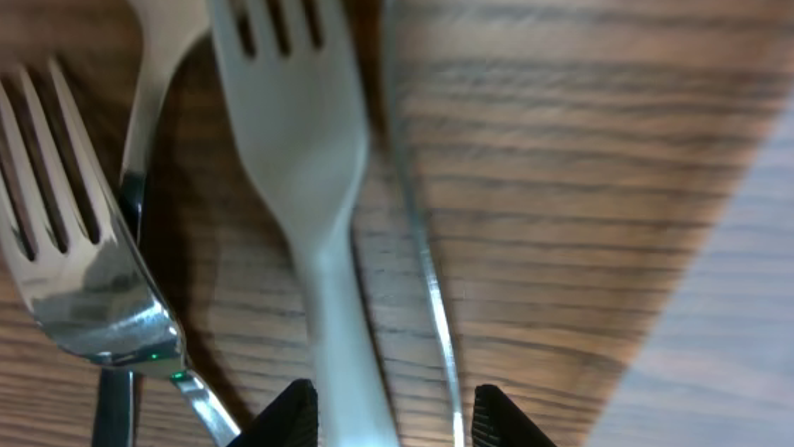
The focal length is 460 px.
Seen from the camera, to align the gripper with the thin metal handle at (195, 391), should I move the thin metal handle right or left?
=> right
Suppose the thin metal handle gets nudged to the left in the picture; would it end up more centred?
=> no
